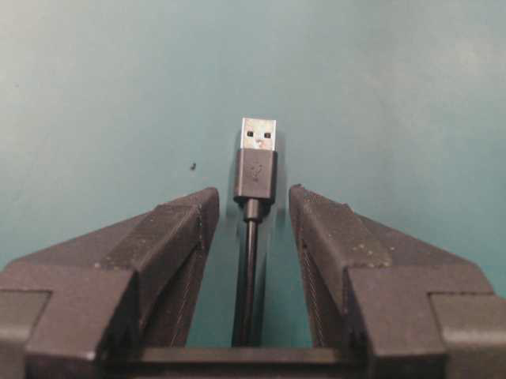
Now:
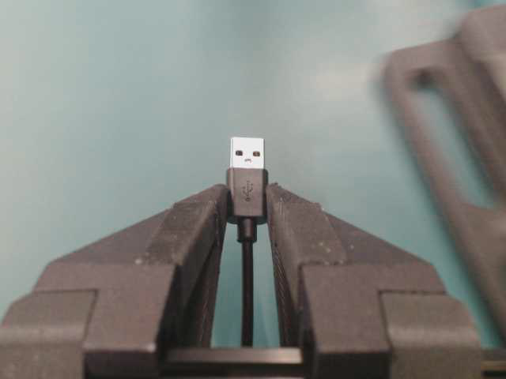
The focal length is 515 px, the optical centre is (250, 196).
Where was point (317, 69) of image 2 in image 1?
out of view
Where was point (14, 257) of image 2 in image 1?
[131, 158]
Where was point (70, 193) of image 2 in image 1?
[202, 103]
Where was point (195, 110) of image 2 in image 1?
[359, 39]
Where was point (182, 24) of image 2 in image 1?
out of view
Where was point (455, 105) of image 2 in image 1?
out of view
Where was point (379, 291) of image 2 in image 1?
on the gripper
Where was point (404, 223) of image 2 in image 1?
out of view
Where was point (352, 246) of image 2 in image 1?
on the gripper
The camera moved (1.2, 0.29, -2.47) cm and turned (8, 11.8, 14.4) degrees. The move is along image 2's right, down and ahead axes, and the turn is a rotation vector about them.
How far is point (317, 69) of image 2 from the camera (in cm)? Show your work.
In image 1: out of view, so can't triangulate
Depth ≈ 24.2 cm
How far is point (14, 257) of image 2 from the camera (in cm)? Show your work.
In image 1: (131, 158)
Lens distortion: small
With the camera's turn undone = (131, 158) rotated by (-8, -11.8, -14.4) degrees = (15, 277)
Shift in y = 277 - 257 = 20 px
Pixels from centre = 277 - 196 = 81 px
Depth = (focal length × move down - pixels from centre × move ahead) / shift = (515 × 0.29 - 81 × (-2.47)) / 20 = (149.35 - (-200.07)) / 20 = 349.42 / 20 = 17.5 cm
